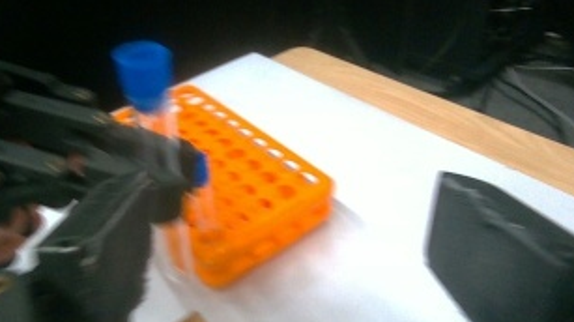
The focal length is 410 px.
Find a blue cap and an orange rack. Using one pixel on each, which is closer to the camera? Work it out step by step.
Blue cap: pixel (141, 58), depth ~ 13.4 cm
Orange rack: pixel (272, 190), depth ~ 32.1 cm
Depths: 13.4 < 32.1
Closer to the camera: blue cap
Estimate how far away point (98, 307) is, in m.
0.068
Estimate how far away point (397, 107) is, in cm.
50.7
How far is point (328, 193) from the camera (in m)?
0.314
